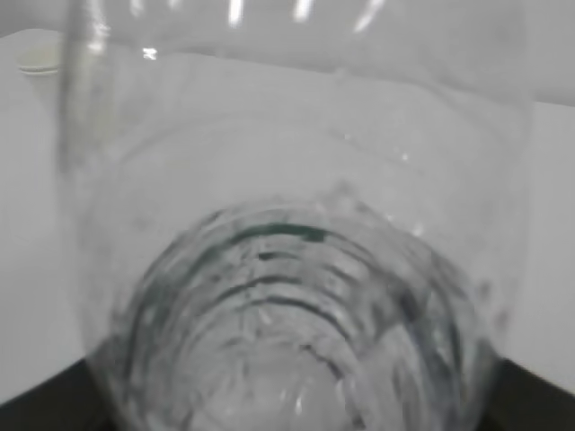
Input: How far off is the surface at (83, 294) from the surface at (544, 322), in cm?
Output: Looks like 27.6 centimeters.
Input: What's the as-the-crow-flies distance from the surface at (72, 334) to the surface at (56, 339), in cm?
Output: They're about 0.9 centimeters apart.
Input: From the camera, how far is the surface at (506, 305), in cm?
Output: Estimated at 25.1 centimeters.
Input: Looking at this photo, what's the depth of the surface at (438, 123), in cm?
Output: I'd estimate 37.9 centimeters.
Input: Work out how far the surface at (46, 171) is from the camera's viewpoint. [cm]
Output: Looks like 41.4 centimeters.
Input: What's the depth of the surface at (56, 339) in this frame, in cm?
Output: Approximately 26.4 centimeters.
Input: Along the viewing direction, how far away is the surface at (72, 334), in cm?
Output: About 26.6 centimeters from the camera.
